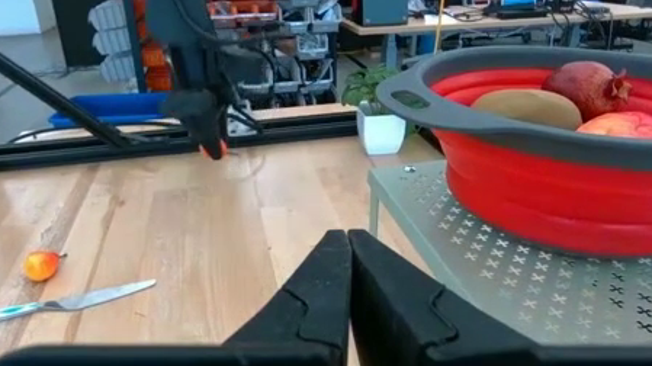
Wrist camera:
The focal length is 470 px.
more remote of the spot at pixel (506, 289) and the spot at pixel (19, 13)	spot at pixel (19, 13)
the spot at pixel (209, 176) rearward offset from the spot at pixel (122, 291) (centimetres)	23.9
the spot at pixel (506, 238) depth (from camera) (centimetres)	27.4
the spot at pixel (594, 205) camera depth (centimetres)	22.7
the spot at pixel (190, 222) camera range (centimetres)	58.7
